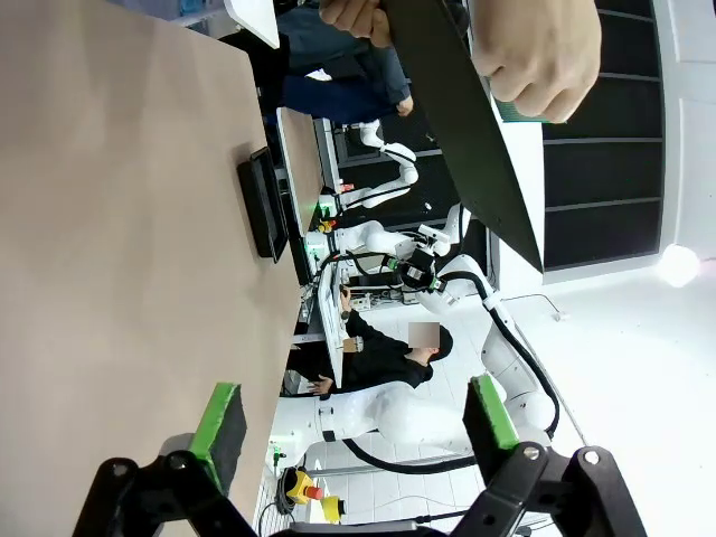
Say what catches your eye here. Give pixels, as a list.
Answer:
- PCB (514, 110)

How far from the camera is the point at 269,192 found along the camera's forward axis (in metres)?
0.737

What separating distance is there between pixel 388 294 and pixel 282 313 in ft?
14.009

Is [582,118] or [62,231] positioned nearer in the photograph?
[62,231]

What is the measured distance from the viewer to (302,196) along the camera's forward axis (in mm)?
1856

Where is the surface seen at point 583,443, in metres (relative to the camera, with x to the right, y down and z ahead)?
(1.764, 1.321, 2.639)

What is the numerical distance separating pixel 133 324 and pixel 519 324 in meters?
4.535

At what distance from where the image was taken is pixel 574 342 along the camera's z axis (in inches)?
150.42

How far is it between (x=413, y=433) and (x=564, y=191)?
4657 mm

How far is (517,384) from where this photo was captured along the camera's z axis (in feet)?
3.031

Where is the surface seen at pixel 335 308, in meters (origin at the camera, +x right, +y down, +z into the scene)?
(-0.126, 0.188, 2.256)

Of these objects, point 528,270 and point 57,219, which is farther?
point 528,270

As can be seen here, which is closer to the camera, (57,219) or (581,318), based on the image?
(57,219)

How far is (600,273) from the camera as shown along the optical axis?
4914 mm

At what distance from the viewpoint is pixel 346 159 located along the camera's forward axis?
14.504 feet

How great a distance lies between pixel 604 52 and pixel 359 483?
206.03 inches

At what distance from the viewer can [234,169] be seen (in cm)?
60.0

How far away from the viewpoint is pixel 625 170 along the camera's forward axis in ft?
14.427
